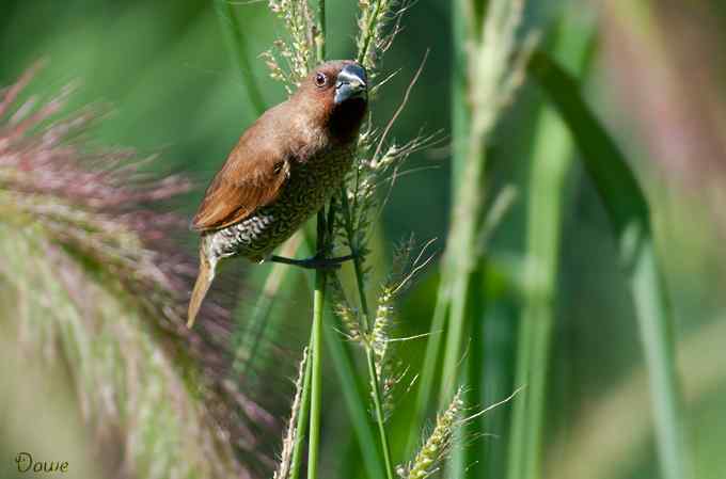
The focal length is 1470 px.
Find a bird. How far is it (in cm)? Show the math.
Position in the image: (281, 173)
Endpoints: (187, 324), (360, 66)
Span in pixels = sqrt((360 - 187)**2 + (324 - 66)**2) = 311 px
Physical span ~ 10.3 cm
Distance = focal length * physical span / span in pixels = 1470 * 10.3 / 311 = 48.7 cm
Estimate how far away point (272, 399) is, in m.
0.45
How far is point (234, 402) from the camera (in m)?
0.43
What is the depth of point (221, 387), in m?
0.42
